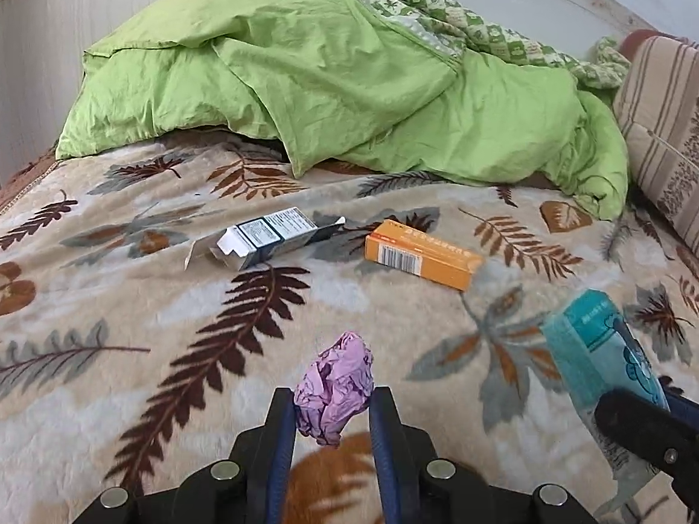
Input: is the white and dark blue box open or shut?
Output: it's open, with its end flaps sticking out.
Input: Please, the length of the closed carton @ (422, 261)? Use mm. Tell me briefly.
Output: I make the closed carton @ (422, 261) about 103 millimetres.
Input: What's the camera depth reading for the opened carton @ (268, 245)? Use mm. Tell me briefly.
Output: Looks like 299 millimetres.
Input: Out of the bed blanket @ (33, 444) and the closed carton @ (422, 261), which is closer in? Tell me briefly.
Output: The bed blanket is closer to the camera.
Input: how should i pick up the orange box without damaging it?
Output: grip its sides gently, don't crush it
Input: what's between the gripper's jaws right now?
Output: a crumpled pinkish-purple wad
